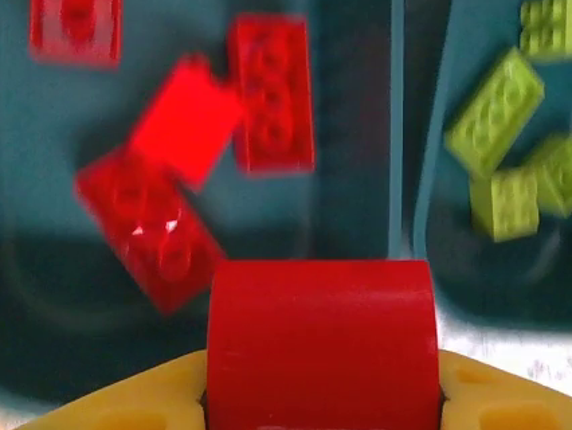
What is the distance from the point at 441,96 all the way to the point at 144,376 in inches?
6.56

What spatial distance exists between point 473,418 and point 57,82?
206 mm

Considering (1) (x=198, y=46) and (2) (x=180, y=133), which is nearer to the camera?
(2) (x=180, y=133)

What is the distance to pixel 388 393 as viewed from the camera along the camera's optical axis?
0.229 feet

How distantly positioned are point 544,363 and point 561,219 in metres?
0.10

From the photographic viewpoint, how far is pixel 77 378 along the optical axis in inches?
7.53

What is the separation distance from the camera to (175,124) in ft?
0.67

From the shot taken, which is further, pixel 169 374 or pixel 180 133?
pixel 180 133

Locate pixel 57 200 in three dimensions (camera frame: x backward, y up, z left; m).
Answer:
(-0.222, 0.006, 0.095)

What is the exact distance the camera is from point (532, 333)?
242 mm

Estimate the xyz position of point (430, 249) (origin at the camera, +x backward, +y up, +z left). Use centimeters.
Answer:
(-28.9, -1.9, -8.0)

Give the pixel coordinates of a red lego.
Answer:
[320, 328]

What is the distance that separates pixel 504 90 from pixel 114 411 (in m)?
0.27

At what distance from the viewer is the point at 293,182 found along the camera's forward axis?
254 millimetres

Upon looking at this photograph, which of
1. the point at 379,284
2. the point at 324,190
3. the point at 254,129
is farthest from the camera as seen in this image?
the point at 324,190

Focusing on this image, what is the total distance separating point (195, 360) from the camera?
8.9cm

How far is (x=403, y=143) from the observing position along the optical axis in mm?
221

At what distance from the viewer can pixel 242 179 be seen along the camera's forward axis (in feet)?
0.81
